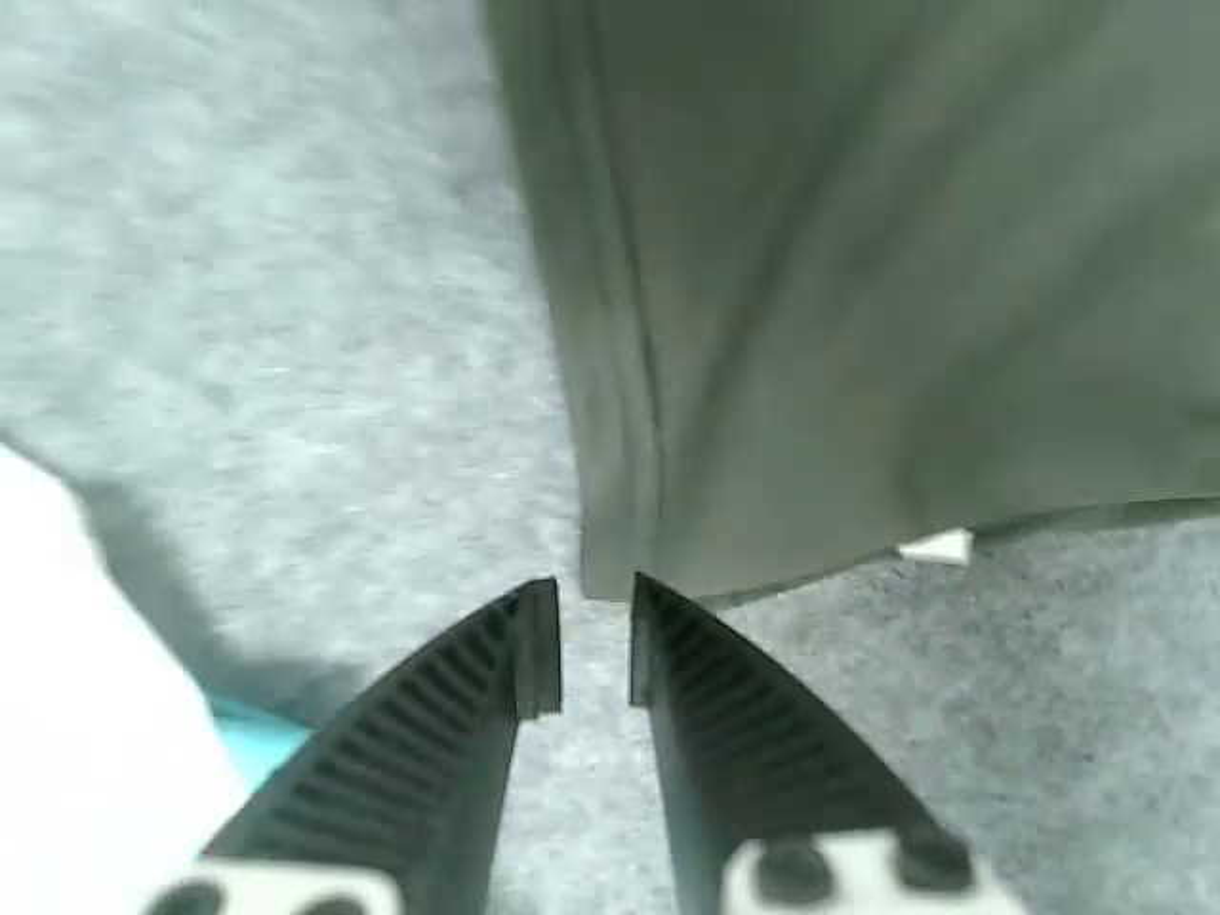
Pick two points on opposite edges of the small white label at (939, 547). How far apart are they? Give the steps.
True span ≈ 1.7 cm
Opposite edges: (898, 547), (973, 547)
Apparent span = 973 − 898 = 75 px
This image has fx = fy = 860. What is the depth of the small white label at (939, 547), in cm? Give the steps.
Depth = focal length × true span ÷ apparent span = 860 × 1.7 ÷ 75 = 19.5 cm
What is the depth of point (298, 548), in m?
0.201
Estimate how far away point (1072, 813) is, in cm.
21.8
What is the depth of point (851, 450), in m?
0.189
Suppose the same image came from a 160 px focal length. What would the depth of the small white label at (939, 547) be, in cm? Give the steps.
Depth = focal length × true span ÷ apparent span = 160 × 1.7 ÷ 75 = 3.6 cm
